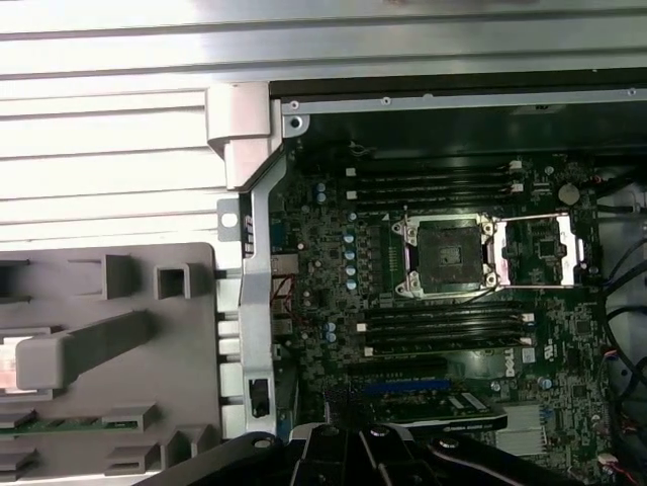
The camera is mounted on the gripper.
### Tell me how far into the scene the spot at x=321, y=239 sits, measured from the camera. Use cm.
36.3

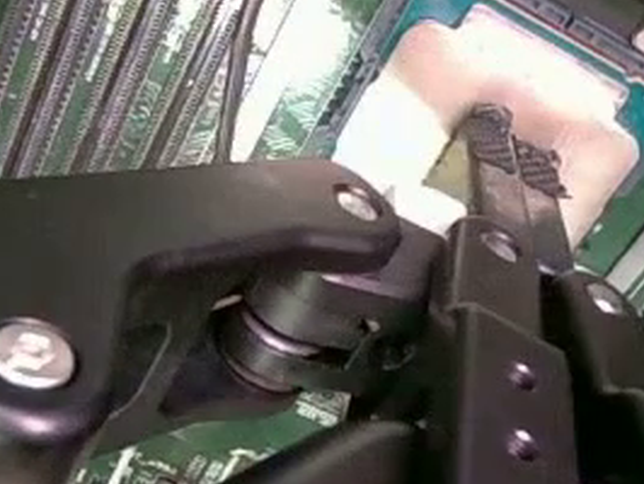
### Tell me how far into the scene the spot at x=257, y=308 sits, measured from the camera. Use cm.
10.9

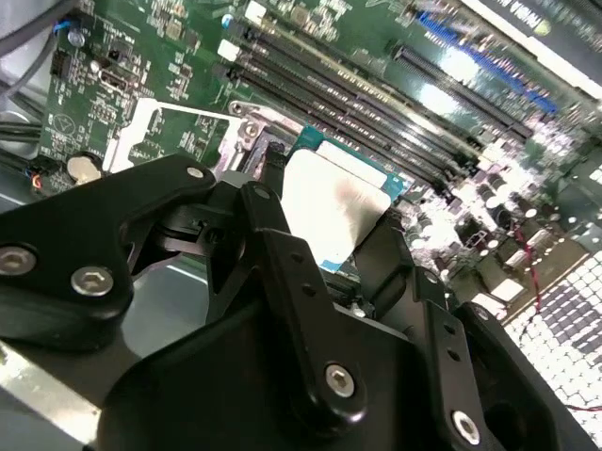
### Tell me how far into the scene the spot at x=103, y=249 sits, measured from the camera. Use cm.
6.8

